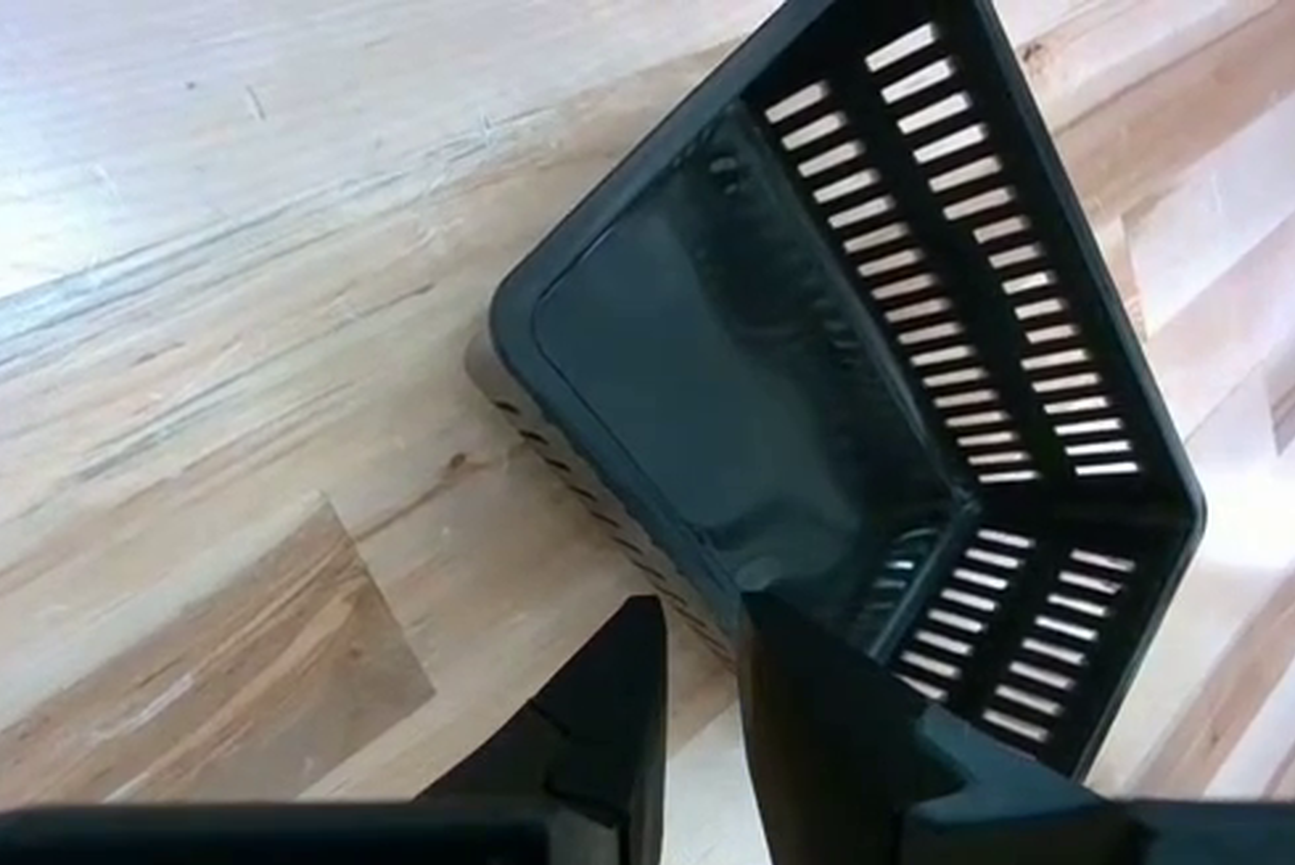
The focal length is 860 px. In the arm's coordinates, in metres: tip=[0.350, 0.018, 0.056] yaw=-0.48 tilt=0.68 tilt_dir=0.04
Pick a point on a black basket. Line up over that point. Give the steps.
Black basket: at (810, 355)
Spot straight below the gripper: (487, 578)
Offset right in the image ≈ 0.080 m
Offset up in the image ≈ 0.046 m
Image right, in the arm's axes = (cos(yaw), sin(yaw)) = (cos(-0.48), sin(-0.48)) = (0.887, -0.462)
Image up, in the arm's axes = (-sin(yaw), cos(yaw)) = (0.462, 0.887)
Move = offset right × image right + offset up × image up = 0.080 × (0.887, -0.462) + 0.046 × (0.462, 0.887) = (0.092, 0.004) m
Goal = tip + move = (0.350, 0.018) + (0.092, 0.004) = (0.442, 0.022) m
Distance to move = √(0.092² + 0.004²) = 0.092 m
Lined up to begin with (within 0.02 m)? 0.092 ≥ 0.02, so no
